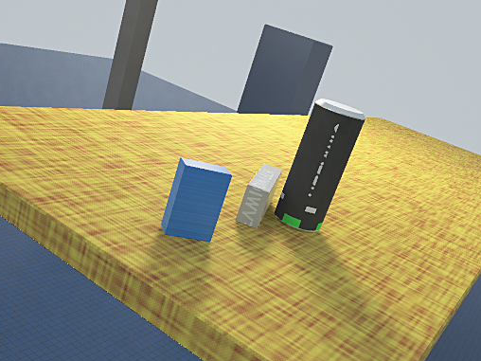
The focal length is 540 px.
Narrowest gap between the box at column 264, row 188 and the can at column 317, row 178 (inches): 0.3
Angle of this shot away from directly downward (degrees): 74
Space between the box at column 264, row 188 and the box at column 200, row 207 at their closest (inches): 2.3
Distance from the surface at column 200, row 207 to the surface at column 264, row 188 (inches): 4.0
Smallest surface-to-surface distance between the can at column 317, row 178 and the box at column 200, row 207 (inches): 4.5
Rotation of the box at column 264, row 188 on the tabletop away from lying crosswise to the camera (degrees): 79
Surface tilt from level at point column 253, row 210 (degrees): 90
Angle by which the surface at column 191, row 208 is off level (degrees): 90
